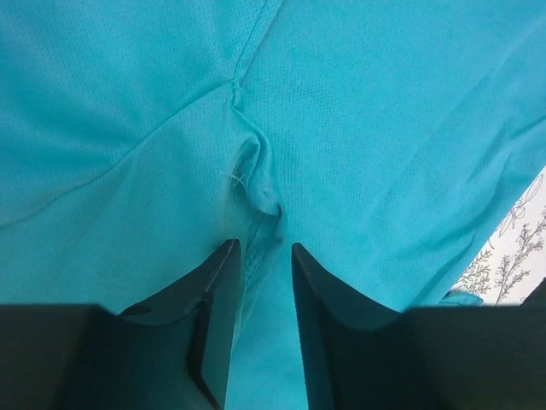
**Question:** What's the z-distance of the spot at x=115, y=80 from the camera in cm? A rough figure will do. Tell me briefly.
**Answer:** Depth: 13 cm.

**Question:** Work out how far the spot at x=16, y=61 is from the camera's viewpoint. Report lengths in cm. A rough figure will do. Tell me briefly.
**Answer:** I'd say 12 cm.

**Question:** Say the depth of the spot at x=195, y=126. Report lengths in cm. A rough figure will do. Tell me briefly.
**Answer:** About 14 cm.

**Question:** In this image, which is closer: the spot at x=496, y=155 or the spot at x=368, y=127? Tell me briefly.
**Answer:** Closer: the spot at x=368, y=127

